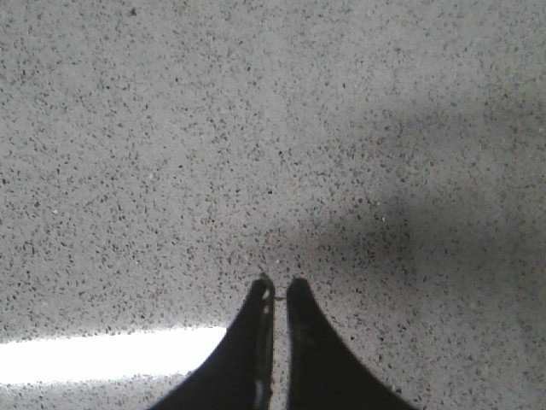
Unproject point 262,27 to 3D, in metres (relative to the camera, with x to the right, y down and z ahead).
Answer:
(-0.009, -0.114, 0.285)

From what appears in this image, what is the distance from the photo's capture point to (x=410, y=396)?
0.249 m

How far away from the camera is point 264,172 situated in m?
0.270

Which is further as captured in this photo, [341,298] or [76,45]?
[76,45]

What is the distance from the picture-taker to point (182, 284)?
26.1 cm

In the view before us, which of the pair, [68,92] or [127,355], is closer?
[127,355]

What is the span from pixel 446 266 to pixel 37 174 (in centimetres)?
26.7

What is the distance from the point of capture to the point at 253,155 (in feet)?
0.893

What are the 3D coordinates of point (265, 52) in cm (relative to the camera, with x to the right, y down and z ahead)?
(-0.7, -9.6, 28.2)

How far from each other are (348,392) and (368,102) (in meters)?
0.235

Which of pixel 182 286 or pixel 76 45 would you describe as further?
pixel 76 45

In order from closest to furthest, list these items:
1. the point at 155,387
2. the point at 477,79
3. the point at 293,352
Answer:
the point at 293,352 < the point at 155,387 < the point at 477,79

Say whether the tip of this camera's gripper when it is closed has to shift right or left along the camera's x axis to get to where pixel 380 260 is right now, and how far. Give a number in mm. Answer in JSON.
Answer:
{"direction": "right", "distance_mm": 65}

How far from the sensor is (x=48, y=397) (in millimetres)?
255

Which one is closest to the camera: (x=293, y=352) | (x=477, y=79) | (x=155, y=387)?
(x=293, y=352)

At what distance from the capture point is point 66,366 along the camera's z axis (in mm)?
256

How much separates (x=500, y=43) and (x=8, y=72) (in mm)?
329

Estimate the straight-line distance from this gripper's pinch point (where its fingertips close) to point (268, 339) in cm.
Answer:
3.5

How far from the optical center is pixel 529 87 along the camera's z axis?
0.902 feet

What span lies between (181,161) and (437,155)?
0.543ft

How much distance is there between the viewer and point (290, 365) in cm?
7.8

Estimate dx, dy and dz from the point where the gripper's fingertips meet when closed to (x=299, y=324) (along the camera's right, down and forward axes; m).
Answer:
(0.004, -0.005, -0.029)

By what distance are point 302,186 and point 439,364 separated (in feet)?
0.441

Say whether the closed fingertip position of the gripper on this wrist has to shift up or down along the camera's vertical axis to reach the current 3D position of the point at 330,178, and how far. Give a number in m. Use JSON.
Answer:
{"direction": "up", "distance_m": 0.043}

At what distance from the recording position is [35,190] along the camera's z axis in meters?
0.272

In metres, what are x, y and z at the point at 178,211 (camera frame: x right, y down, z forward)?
(-0.062, 0.010, 0.268)

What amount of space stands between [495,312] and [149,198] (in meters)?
0.225
